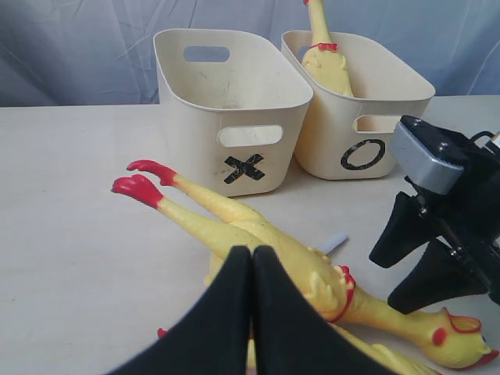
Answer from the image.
To aim at the chicken near <450, 340>, where should the TCP go, across and up or down?

17.5 cm right and 18.9 cm down.

Along the direction of approach, how far does the chicken near <450, 340> lie ahead of the tips?

Approx. 16.7 cm.

